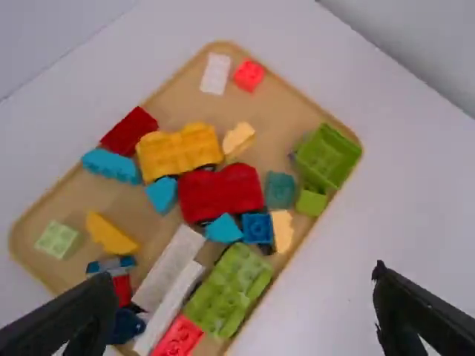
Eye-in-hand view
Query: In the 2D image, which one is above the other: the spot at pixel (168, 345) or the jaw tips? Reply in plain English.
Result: In the 2D image, the jaw tips are above the spot at pixel (168, 345).
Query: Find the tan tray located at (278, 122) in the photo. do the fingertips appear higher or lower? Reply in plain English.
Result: In the photo, the fingertips appear lower than the tan tray located at (278, 122).
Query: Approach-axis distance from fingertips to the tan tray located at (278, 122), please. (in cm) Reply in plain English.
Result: Looking down the gripper's axis, the fingertips are behind the tan tray located at (278, 122) by 32.3 centimeters.
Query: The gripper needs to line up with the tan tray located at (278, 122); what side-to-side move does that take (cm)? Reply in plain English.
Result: Measured left/right from the fingertips, the tan tray located at (278, 122) sits 4.7 centimeters right.
